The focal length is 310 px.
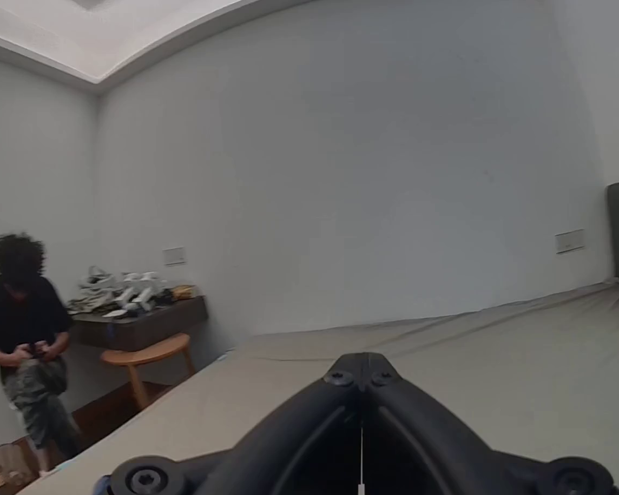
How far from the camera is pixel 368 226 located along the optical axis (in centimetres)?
144.1

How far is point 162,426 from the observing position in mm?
800

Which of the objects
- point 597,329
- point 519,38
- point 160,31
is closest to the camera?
point 597,329

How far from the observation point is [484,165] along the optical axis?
124.8 centimetres

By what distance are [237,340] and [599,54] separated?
2.460 meters

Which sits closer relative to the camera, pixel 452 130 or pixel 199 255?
pixel 452 130

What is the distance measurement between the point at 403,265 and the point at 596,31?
1.554m

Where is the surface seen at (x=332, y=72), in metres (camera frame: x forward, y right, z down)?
(1.430, 0.094, -0.912)

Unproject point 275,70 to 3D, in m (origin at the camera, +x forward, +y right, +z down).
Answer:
(1.522, -0.222, -0.974)

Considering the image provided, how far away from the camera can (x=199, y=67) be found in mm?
1671

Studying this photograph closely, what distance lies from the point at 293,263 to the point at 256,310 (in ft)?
1.144

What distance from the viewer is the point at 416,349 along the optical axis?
1.090 m

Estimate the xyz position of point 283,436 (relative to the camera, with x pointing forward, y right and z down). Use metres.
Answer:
(0.068, -0.008, 0.047)

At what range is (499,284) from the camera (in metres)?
1.268

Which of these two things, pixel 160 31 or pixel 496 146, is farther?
pixel 160 31

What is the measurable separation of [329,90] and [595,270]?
1688 millimetres

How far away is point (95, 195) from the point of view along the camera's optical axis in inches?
80.09

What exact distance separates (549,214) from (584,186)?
26.5 centimetres

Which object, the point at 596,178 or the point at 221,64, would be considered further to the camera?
the point at 221,64

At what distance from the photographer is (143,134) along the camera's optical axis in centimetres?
183.6

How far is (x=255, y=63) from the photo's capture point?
1555mm

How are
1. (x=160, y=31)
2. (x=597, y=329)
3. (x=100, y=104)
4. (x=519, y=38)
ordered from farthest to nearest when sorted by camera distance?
(x=100, y=104) > (x=160, y=31) > (x=519, y=38) > (x=597, y=329)

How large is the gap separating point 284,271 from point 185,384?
0.743 metres
